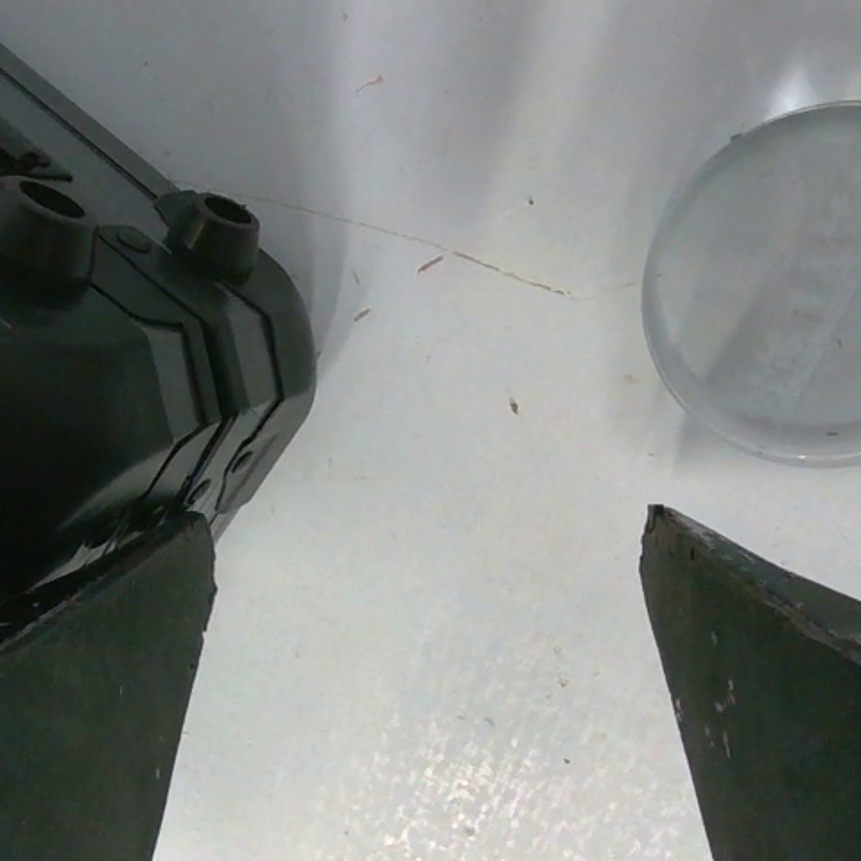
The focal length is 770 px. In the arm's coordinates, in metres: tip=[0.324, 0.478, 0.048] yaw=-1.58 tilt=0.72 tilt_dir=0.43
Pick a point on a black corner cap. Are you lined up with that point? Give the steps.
Black corner cap: at (210, 225)
Spot straight below the gripper: (464, 484)
Gap right in the picture ≈ -0.037 m
Gap up in the picture ≈ 0.056 m
Picture right, in the arm's axes = (cos(yaw), sin(yaw)) = (cos(-1.58), sin(-1.58)) = (-0.009, -1.000)
Picture up, in the arm's axes = (-sin(yaw), cos(yaw)) = (1.000, -0.009)
Move = gap right × picture right + gap up × picture up = -0.037 × (-0.009, -1.000) + 0.056 × (1.000, -0.009) = (0.056, 0.036) m
Target = tip + move = (0.324, 0.478) + (0.056, 0.036) = (0.380, 0.514) m
Distance to move = √(0.056² + 0.036²) = 0.067 m
Lined up (within 0.02 m)? 0.067 ≥ 0.02, so no
